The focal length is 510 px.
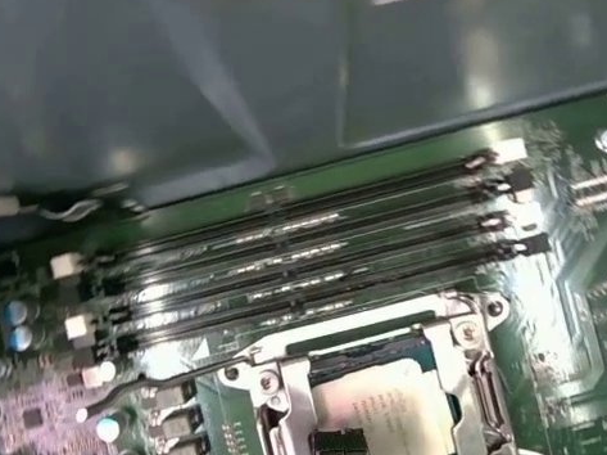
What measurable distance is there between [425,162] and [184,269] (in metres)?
0.092

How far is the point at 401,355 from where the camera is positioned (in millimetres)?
168

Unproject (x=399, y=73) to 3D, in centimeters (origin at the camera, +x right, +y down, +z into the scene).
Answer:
(2.1, -3.3, 11.3)

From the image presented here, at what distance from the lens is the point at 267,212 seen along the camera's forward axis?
178 mm

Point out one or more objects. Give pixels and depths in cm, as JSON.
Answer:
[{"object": "cpu cover", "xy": [284, 420], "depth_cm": 16.6}]

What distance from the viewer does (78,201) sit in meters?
0.162

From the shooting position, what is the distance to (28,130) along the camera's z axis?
0.332 feet

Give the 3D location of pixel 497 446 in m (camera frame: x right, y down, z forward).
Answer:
(0.065, 0.073, 0.166)

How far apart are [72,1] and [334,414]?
0.141 m

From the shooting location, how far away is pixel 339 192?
17.8 cm

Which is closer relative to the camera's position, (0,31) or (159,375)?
(0,31)

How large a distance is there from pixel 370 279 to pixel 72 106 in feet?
0.363

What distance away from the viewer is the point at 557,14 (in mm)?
100

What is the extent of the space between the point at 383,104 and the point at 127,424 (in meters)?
0.137

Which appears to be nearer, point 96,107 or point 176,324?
point 96,107

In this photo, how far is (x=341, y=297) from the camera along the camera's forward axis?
0.175 meters

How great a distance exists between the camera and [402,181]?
0.176m

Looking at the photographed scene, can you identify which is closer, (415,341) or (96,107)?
(96,107)
